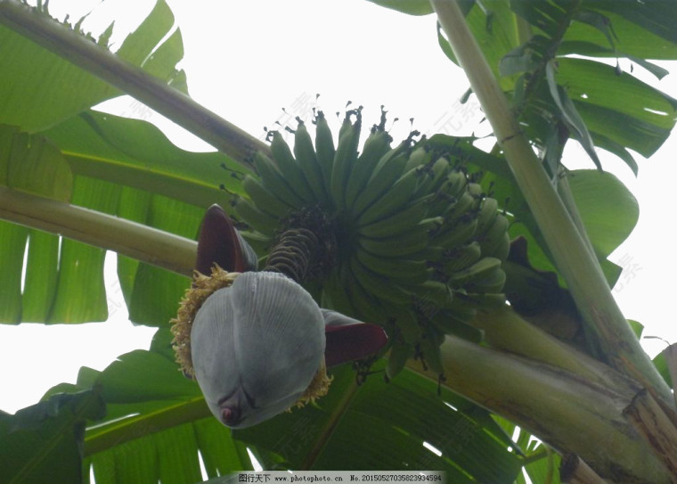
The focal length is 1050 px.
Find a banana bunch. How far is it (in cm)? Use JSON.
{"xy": [386, 231], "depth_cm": 133.3}
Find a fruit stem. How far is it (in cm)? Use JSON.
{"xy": [294, 254], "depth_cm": 119.6}
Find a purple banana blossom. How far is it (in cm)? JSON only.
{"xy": [263, 333], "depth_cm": 103.8}
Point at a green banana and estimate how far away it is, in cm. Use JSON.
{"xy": [345, 158], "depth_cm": 138.3}
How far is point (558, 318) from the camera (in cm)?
157.4
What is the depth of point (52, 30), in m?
1.63
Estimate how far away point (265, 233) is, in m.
1.45
